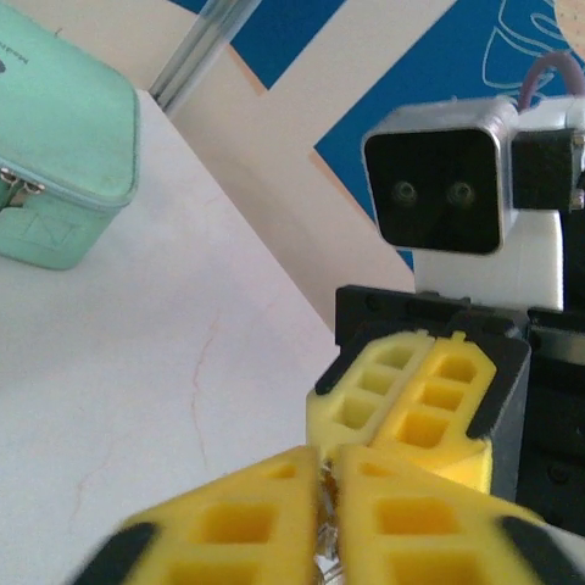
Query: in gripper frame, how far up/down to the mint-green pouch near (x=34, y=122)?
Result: up 3.2 cm
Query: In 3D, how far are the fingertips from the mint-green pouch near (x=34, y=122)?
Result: about 37.5 cm
